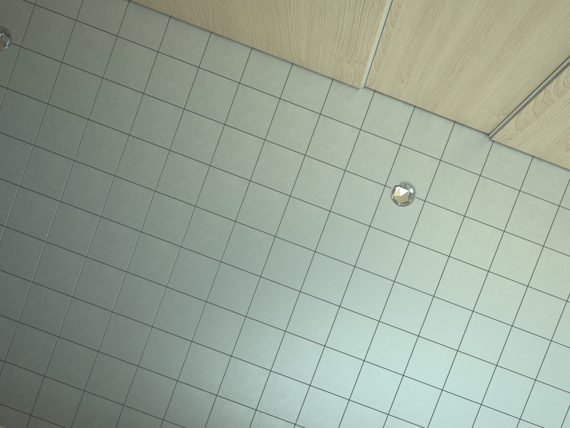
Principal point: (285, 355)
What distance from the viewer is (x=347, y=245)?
3.59 m

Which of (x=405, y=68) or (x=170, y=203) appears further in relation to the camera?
(x=170, y=203)

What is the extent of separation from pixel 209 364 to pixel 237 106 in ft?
6.39

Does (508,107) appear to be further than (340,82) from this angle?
No

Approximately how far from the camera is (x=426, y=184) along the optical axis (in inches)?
141

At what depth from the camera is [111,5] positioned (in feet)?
11.5

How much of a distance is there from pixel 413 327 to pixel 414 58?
179 cm

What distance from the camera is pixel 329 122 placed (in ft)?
11.7

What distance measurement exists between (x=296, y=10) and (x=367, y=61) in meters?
0.56

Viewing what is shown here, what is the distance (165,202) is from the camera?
3.57m

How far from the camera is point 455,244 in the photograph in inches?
142

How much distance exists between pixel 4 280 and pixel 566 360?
4.35m

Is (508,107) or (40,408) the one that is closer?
(508,107)

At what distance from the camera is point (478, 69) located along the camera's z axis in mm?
2906

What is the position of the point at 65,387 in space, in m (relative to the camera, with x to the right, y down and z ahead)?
(-1.68, 0.24, 3.64)

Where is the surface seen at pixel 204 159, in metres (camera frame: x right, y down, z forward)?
(-0.61, -1.48, 3.56)

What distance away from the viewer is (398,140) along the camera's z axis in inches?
140

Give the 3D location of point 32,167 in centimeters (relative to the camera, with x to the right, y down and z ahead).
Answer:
(-190, -141, 356)

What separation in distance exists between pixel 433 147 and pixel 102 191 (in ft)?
8.28

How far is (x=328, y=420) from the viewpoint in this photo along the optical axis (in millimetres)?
3656

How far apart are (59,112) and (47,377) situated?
1987mm
